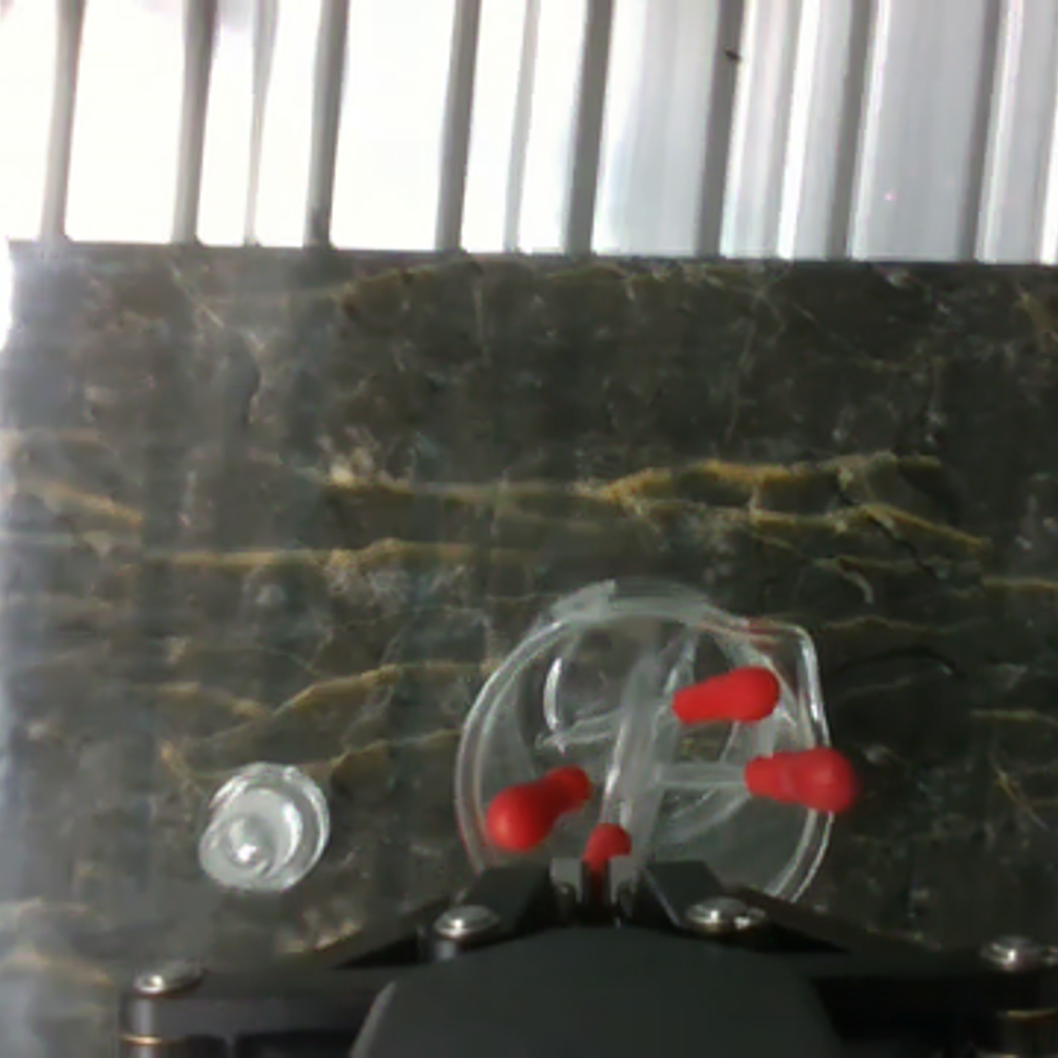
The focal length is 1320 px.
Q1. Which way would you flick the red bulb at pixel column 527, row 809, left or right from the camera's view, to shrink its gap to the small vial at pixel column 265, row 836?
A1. left

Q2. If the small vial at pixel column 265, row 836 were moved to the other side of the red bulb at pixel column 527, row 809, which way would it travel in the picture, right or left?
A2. right

